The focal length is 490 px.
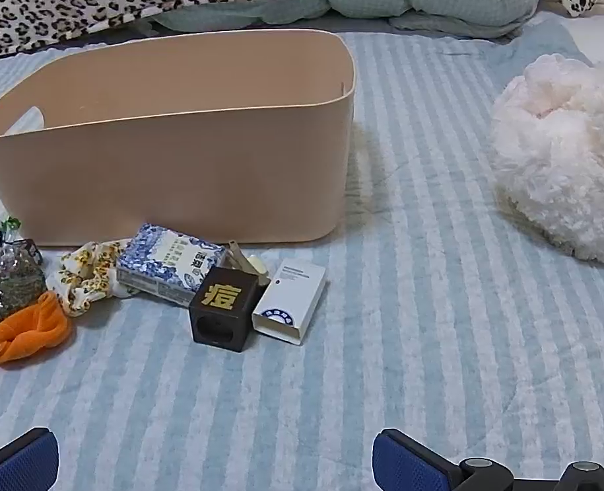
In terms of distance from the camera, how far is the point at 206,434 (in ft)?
0.842

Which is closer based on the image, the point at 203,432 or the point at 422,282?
the point at 203,432

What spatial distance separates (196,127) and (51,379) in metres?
0.186

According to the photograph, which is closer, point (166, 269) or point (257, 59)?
point (166, 269)

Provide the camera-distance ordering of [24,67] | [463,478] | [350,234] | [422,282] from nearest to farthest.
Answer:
[463,478] < [422,282] < [350,234] < [24,67]

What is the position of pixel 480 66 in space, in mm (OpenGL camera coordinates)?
(279, 279, -688)

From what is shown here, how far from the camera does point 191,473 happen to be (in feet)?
0.783

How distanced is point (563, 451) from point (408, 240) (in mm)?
195

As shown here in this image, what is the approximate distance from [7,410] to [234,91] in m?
0.357

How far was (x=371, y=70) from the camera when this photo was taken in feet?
2.120

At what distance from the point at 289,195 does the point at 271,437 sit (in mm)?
163

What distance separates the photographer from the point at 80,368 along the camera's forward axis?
28.4cm

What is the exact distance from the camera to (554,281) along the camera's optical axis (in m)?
0.350

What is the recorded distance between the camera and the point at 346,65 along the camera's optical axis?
0.394 metres

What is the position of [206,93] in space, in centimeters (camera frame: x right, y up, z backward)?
(-9.2, 15.5, -47.5)

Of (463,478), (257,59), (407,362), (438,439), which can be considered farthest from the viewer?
(257,59)

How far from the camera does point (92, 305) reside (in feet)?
1.063

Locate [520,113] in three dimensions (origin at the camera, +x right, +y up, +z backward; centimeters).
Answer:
(19.4, 12.0, -39.5)

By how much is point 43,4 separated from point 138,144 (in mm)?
670

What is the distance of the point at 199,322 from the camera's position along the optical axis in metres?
0.293

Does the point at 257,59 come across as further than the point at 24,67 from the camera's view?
No

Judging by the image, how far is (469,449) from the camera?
0.825 feet

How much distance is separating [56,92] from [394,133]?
0.350 metres
